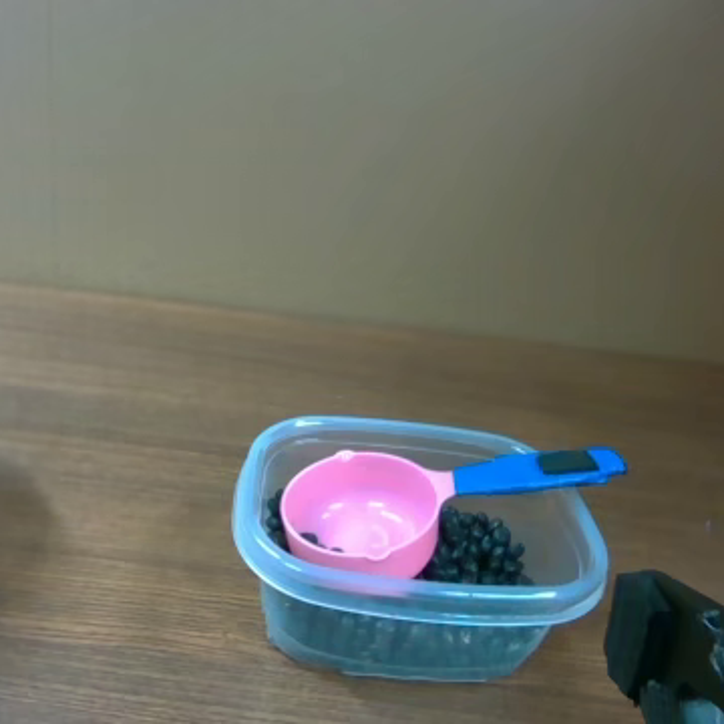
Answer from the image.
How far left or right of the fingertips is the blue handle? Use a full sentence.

In the left-right direction, the blue handle is displaced from the claw by 10.5 centimetres to the right.

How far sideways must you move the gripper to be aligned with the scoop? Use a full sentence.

Laterally, the scoop lies away from the gripper tips by 2.5 centimetres to the right.

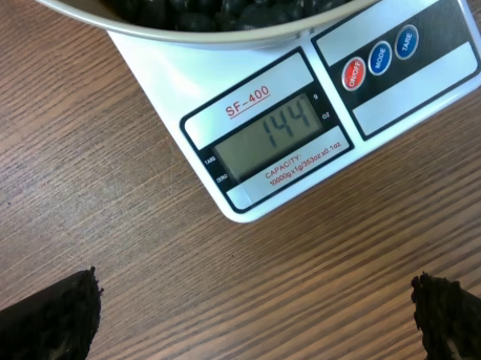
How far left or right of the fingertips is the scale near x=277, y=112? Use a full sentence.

In the left-right direction, the scale is displaced from the claw by 0.6 centimetres to the right.

